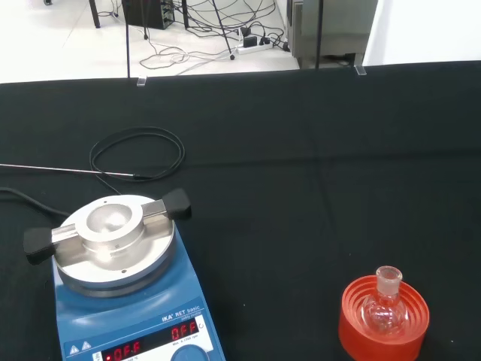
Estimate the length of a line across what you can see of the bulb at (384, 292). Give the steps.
Real size ~ 7.6 cm
Opposite edges: (384, 266), (384, 335)
Apparent size = 335 - 266 = 69 px
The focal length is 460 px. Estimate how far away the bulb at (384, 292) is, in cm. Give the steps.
Depth = focal length * real size / apparent size = 460 * 7.6 / 69 = 50.7 cm
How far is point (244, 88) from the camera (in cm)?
100.6
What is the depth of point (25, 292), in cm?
60.5
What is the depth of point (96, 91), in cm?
100.6
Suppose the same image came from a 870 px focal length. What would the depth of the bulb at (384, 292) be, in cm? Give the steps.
Depth = focal length * real size / apparent size = 870 * 7.6 / 69 = 95.8 cm
